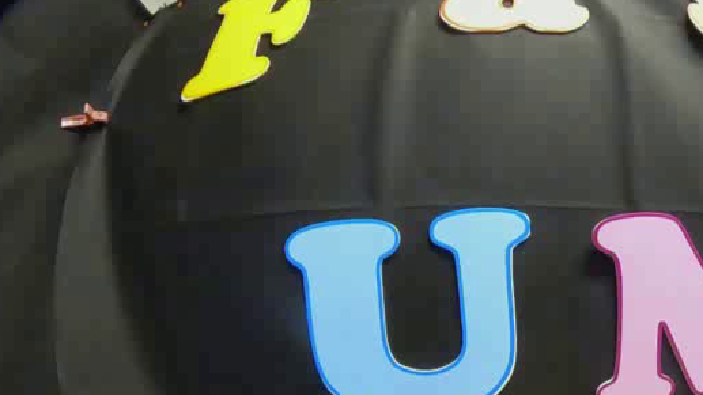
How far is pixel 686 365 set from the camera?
1.267 feet

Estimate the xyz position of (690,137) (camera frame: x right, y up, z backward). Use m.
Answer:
(0.423, 0.123, -0.449)

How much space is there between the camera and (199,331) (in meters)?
0.639

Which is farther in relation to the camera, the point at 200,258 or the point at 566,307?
the point at 200,258

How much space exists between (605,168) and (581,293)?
186 mm

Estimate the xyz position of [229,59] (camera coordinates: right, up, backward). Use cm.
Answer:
(-24.9, 30.0, -76.2)

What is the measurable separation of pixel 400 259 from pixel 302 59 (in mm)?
407

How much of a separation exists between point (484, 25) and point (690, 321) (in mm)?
561

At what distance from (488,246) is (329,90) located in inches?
13.83

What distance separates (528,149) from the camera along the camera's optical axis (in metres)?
0.517

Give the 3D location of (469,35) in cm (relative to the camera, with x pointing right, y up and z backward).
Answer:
(14.4, 27.9, -59.6)

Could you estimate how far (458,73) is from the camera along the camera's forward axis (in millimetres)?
578

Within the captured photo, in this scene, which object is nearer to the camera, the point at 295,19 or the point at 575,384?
the point at 575,384

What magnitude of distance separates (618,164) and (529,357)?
307mm

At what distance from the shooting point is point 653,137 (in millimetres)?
466

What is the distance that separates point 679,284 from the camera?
16.27 inches

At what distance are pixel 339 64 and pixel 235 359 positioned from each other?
512 mm

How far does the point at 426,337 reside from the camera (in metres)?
0.511

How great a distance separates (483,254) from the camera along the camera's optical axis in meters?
0.507

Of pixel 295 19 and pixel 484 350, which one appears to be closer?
pixel 484 350

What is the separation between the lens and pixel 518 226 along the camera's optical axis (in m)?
0.501
